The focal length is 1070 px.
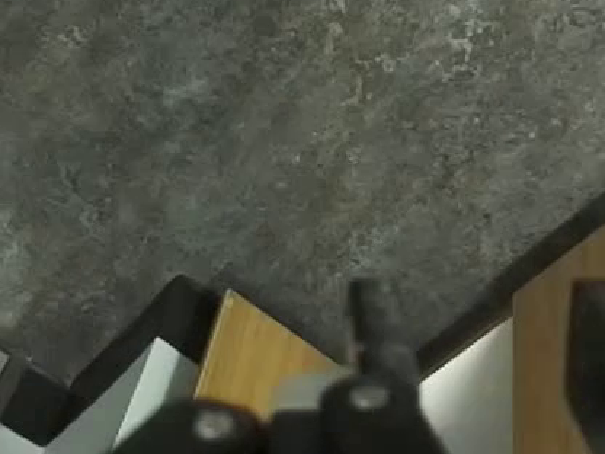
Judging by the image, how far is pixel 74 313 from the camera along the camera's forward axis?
6.842 feet

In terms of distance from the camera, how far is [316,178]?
179.1cm

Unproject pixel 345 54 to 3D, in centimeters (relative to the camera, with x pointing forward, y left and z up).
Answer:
(163.7, -6.5, 26.5)

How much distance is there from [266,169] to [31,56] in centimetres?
42.9

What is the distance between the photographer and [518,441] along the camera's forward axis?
4.892 ft

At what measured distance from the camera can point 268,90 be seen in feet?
5.578

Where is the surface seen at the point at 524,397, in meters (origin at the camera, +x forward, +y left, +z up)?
(1.546, -0.319, -0.246)

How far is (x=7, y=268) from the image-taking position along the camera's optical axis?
2.042 meters

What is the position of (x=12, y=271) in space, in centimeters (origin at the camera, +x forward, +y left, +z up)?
(204.6, 55.9, -8.5)

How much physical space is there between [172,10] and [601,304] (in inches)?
60.74

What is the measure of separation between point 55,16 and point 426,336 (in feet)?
2.867

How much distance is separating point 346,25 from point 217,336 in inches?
20.94

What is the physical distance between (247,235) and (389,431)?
1.775 m

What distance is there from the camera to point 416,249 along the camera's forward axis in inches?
72.83

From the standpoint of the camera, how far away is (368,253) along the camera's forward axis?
6.152 feet

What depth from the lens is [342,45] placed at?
162.7 centimetres

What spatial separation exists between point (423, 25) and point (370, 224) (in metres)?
0.392

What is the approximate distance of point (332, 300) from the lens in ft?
6.424
